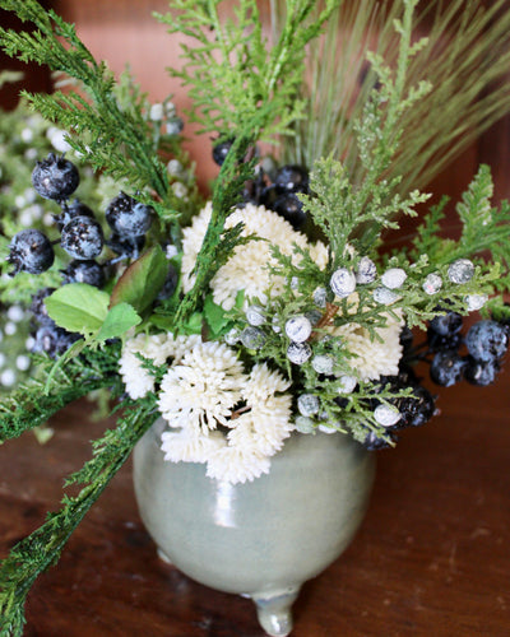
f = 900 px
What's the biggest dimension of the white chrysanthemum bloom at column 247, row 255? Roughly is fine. I'd guess 42 mm.
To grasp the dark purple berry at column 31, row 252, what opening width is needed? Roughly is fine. Maybe 14 mm.
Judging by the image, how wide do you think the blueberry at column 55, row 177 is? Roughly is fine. Roughly 14 mm.
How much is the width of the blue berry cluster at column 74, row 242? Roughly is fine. Approximately 37 mm.
